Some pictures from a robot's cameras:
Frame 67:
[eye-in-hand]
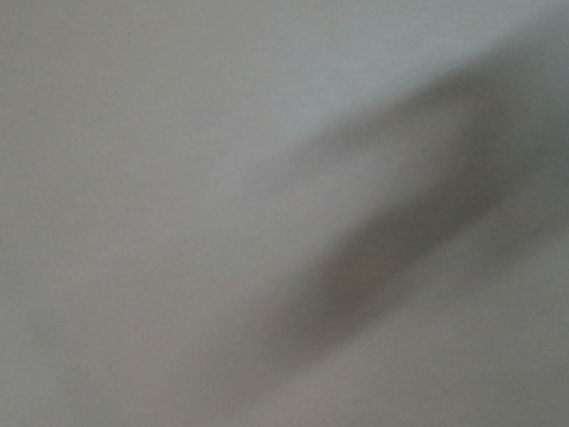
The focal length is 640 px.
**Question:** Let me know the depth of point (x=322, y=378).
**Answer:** Approx. 0.631 m

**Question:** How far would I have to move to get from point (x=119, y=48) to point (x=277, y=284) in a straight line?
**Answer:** Approx. 0.276 m

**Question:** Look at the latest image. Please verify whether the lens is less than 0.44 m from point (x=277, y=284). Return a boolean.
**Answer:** False

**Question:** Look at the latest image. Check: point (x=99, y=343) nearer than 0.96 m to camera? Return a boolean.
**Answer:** True

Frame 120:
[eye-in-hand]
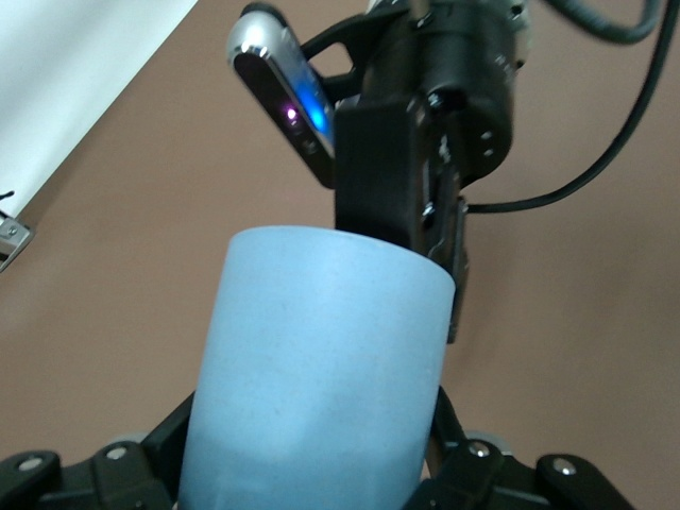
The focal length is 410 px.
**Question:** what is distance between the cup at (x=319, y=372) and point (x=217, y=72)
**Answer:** Approx. 0.579 m

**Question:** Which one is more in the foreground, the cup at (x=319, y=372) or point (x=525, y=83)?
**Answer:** The cup at (x=319, y=372)

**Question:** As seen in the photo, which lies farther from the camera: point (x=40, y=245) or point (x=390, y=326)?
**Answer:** Point (x=40, y=245)

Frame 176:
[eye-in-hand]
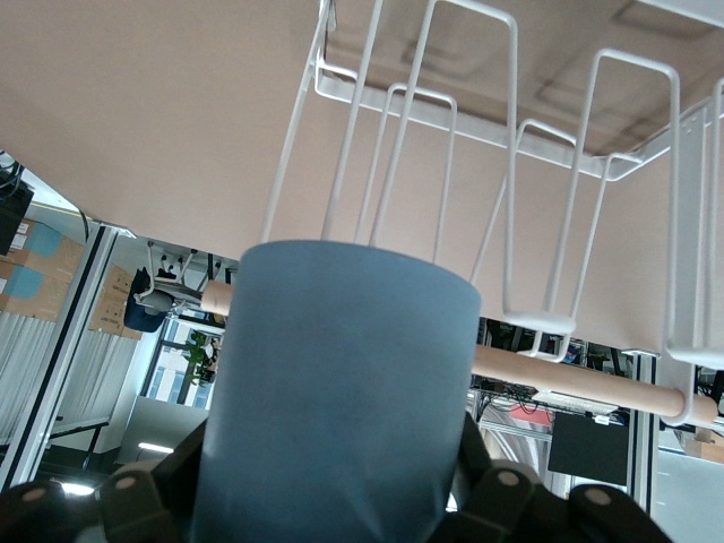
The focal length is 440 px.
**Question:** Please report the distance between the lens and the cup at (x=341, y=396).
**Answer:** Approx. 0.094 m

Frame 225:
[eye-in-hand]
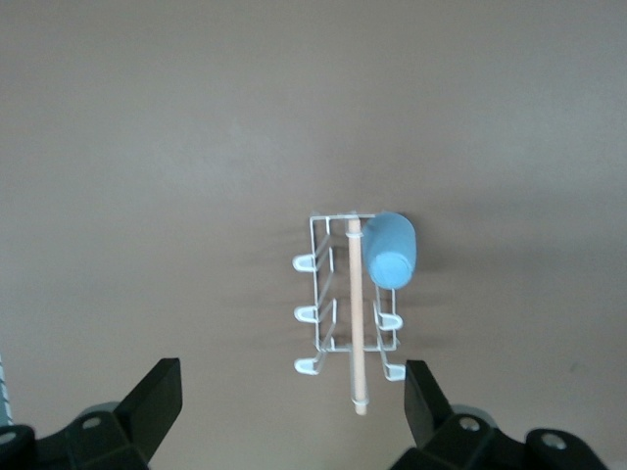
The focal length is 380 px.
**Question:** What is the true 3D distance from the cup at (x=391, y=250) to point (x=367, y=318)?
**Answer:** Approx. 0.219 m

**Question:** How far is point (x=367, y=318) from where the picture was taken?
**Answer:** Approx. 0.645 m

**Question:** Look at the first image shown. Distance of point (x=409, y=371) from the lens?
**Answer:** Approx. 0.655 m

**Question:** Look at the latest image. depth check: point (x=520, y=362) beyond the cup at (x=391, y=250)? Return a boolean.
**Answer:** True

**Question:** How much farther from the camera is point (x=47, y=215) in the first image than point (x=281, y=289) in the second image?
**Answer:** 0.485 m

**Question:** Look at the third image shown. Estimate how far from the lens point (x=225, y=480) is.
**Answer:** Approx. 0.099 m

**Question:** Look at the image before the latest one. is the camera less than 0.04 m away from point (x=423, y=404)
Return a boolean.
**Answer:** False

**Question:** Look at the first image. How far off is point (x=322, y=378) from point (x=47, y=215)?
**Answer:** Approx. 0.311 m

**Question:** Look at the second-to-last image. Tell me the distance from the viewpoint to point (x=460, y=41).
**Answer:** Approx. 0.246 m

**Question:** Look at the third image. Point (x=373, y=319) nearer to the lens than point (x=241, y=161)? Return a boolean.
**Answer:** True

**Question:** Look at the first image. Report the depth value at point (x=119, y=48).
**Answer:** Approx. 0.627 m

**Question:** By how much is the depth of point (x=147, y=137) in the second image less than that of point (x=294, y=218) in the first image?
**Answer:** 0.098 m

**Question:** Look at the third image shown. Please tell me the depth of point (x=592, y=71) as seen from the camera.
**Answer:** Approx. 0.213 m

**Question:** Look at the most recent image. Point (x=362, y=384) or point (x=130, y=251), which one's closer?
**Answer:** Point (x=362, y=384)

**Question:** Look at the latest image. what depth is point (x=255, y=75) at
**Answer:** Approx. 0.596 m

